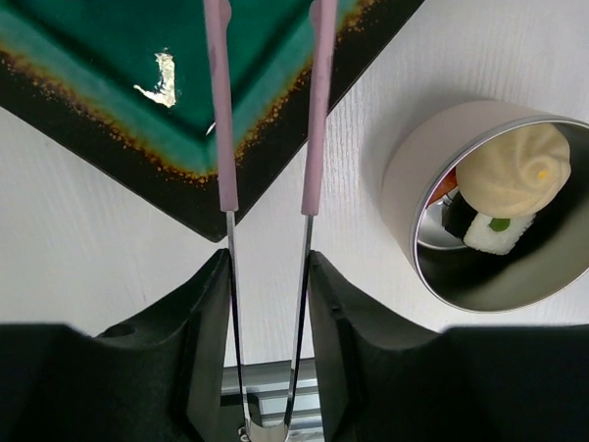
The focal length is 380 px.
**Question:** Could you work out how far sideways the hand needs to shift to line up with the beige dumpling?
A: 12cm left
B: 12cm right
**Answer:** B: 12cm right

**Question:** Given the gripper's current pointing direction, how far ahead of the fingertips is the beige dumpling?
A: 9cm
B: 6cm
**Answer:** B: 6cm

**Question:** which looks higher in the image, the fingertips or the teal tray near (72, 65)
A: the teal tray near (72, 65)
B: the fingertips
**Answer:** A: the teal tray near (72, 65)

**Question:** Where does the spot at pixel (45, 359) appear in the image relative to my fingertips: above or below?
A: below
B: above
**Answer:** A: below

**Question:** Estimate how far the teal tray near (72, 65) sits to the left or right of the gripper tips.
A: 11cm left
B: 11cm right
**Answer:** A: 11cm left

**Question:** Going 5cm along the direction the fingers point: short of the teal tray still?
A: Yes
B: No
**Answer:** A: Yes

